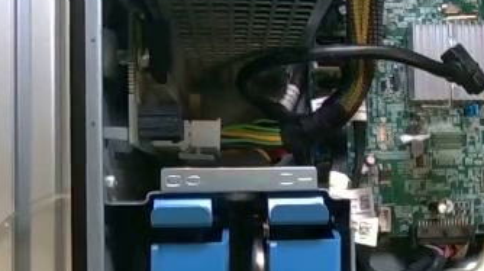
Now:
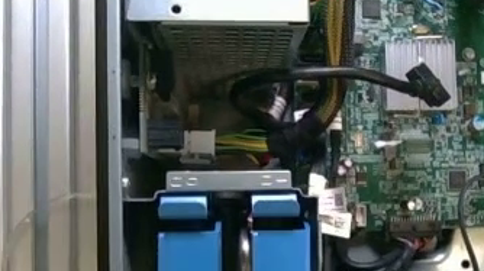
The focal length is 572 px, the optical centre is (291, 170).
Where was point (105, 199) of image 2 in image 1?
[81, 199]
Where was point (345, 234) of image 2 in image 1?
[372, 241]
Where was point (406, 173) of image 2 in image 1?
[435, 171]
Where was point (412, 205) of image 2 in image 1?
[443, 207]
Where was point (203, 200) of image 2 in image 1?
[207, 204]
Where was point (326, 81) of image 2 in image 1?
[351, 63]
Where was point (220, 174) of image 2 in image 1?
[229, 172]
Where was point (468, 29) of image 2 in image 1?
out of view
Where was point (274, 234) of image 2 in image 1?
[296, 244]
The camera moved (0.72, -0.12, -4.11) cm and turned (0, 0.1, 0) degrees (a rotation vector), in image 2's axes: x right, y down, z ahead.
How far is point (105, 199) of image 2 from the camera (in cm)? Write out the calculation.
Match in image 1: (81, 199)
Lens distortion: small
Without the rotation = (81, 199) rotated by (0, -0.1, 0) degrees = (80, 199)
Shift in x = 80 - 105 = -25 px
Pixels from centre = 80 - 291 = -211 px
Depth = (focal length * move right - pixels from centre * move ahead) / shift = (572 * 0.72 - (-211) * (-4.11)) / (-25) = (411.84 - 867.21) / (-25) = -455.37 / (-25) = 18.2 cm
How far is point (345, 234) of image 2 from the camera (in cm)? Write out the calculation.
Match in image 1: (372, 241)
Lens distortion: small
Without the rotation = (372, 241) rotated by (0, -0.1, 0) degrees = (371, 241)
Shift in x = 371 - 345 = 26 px
Pixels from centre = 371 - 291 = 80 px
Depth = (focal length * move right - pixels from centre * move ahead) / shift = (572 * 0.72 - 80 * (-4.11)) / 26 = (411.84 - (-328.8)) / 26 = 740.64 / 26 = 28.5 cm
